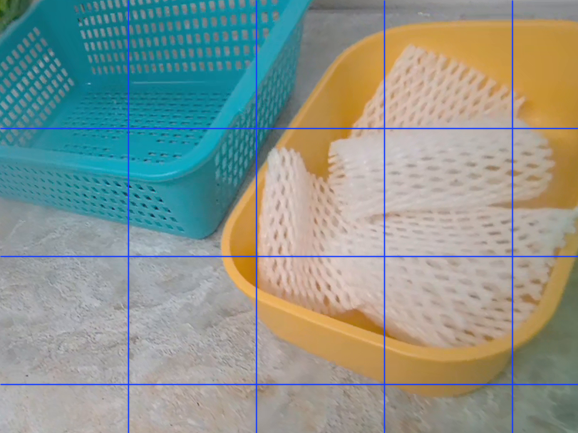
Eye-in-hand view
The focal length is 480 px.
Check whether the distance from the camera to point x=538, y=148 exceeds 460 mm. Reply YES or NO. NO
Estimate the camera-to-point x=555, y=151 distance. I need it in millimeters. 395
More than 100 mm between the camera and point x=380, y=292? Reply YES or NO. YES
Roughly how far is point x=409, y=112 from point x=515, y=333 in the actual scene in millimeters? 201
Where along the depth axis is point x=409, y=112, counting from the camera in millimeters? 409
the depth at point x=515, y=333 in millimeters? 246
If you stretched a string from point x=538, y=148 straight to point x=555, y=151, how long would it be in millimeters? 90
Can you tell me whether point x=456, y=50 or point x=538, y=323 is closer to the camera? point x=538, y=323
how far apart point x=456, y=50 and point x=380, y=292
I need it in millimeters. 198
